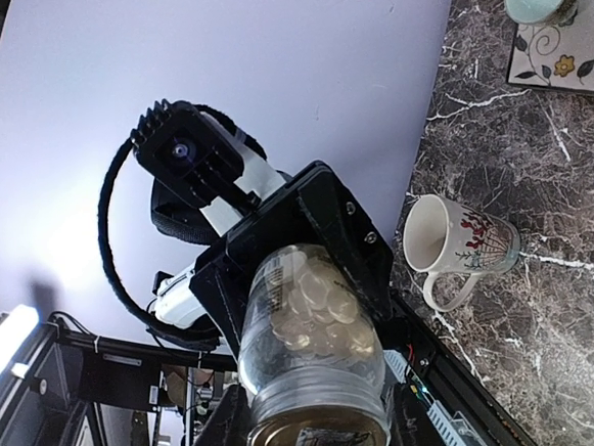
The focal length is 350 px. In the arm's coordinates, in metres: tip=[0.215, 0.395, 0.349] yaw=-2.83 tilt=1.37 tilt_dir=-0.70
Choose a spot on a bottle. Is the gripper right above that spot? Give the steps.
Bottle: pixel (312, 365)
Spot straight below the gripper: (318, 401)
Offset right in the image: about 0.007 m
Offset up in the image: about 0.010 m
Image right, in the arm's axes = (cos(yaw), sin(yaw)) = (cos(-2.83), sin(-2.83)) = (-0.952, -0.307)
Image up, in the arm's axes = (-sin(yaw), cos(yaw)) = (0.307, -0.952)
Move = offset right * image right + offset up * image up = 0.007 * (-0.952, -0.307) + 0.010 * (0.307, -0.952) = (-0.004, -0.012) m
New position = tip + move = (0.215, 0.395) + (-0.004, -0.012) = (0.211, 0.383) m
Distance to move = sqrt((-0.004)^2 + (-0.012)^2) = 0.013 m
Lined up (within 0.02 m)? 0.013 < 0.02, so yes
